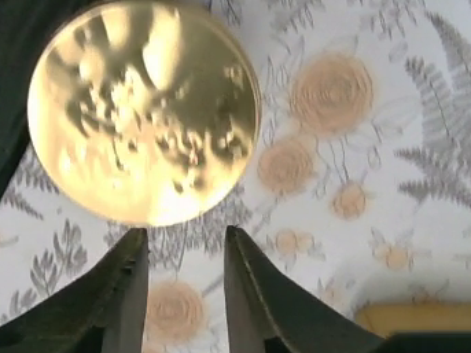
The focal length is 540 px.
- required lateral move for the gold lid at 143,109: left
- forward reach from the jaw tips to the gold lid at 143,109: 5.5 centimetres
